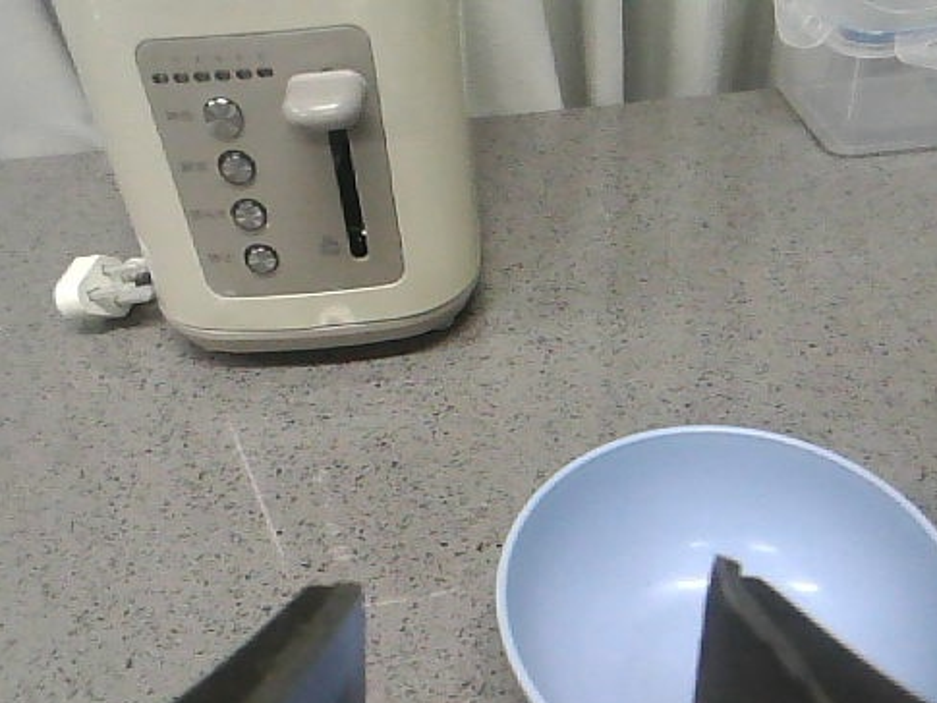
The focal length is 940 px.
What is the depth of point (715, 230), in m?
0.515
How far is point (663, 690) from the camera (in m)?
0.306
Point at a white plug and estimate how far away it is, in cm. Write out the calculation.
Location: (101, 288)
Opposite edges: (104, 255), (104, 317)
Apparent size = 317 - 255 = 62 px
True size ≈ 3.0 cm
Depth = focal length · true size / apparent size = 940 · 3.0 / 62 = 45.5 cm
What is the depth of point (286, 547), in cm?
36.2
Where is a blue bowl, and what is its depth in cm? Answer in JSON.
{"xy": [611, 549], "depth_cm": 32.4}
